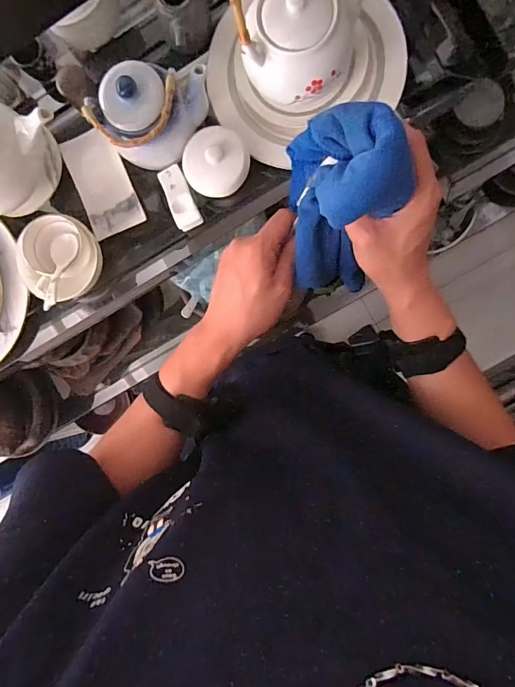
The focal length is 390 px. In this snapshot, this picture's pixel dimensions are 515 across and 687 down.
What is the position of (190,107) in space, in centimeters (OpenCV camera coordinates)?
(-8.7, -30.8, 50.9)

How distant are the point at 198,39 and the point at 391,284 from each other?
0.452m

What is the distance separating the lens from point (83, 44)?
0.537 m

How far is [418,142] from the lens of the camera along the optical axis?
0.281m

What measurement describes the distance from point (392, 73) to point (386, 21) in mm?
64

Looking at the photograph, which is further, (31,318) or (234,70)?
(31,318)

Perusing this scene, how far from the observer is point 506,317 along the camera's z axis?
5.435ft

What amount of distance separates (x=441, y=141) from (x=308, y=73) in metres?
0.513

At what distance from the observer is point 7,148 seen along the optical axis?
495 millimetres

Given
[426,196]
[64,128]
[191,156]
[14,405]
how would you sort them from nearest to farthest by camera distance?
[426,196], [191,156], [64,128], [14,405]

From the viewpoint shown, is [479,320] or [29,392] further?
[479,320]

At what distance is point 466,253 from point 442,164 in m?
0.977

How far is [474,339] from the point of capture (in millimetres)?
1796

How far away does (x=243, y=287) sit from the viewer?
34.5 centimetres

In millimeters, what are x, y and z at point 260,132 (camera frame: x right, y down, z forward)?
(4, -299, 552)

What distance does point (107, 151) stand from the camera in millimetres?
558

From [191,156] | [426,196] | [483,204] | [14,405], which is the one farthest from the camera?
[483,204]

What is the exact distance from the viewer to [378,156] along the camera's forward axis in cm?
27.3

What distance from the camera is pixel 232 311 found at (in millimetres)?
351

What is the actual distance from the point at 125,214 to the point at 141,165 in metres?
0.073

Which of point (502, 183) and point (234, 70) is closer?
point (234, 70)

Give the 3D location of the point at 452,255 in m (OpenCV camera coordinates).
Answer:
(0.880, -0.397, 1.762)

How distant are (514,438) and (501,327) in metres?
1.550
